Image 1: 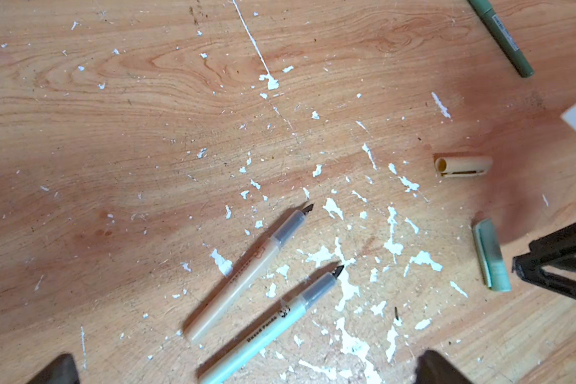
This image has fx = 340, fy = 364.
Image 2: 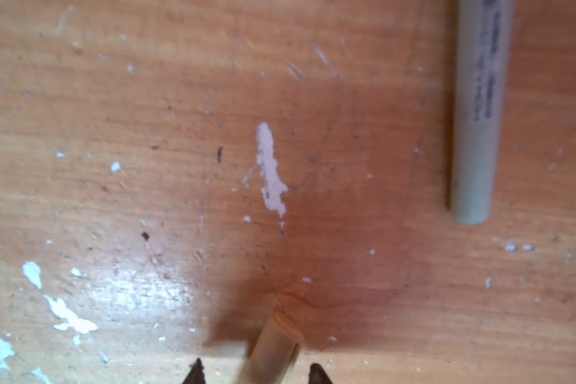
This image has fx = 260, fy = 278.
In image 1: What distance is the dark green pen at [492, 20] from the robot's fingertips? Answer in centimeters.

Around 44.3 cm to the dark green pen at [492, 20].

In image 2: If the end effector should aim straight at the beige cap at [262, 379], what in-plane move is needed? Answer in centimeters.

Jog 0.3 cm to the right and 0.0 cm down.

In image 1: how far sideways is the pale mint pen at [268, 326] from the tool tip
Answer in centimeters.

My estimate is 1.9 cm to the right.

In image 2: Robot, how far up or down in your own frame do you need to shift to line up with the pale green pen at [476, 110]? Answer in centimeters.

8.2 cm up relative to the gripper axis.

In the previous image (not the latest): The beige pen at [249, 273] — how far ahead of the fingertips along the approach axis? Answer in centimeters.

Roughly 11.4 cm ahead of the tips.

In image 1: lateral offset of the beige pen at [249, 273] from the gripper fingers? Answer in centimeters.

Roughly 0.6 cm to the right.

